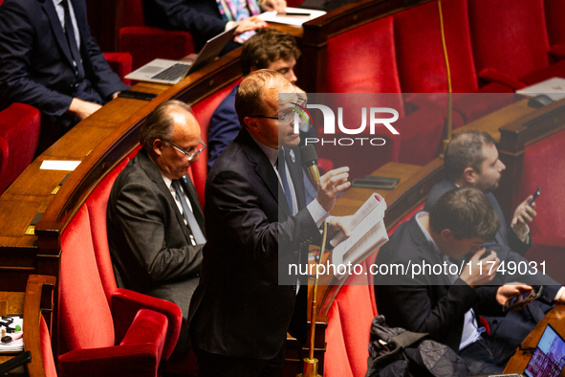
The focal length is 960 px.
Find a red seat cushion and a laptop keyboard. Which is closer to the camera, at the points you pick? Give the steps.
Red seat cushion: at (81, 290), depth ≈ 281.3 cm
Laptop keyboard: at (172, 73), depth ≈ 388.1 cm
Compare the depths: 281.3 < 388.1
Closer: red seat cushion
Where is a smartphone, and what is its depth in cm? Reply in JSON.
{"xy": [137, 95], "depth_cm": 364.0}
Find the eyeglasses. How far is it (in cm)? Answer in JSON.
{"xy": [286, 114], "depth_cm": 244.3}
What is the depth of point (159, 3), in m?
4.707
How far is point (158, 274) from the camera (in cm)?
295.3
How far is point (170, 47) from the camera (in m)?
4.758
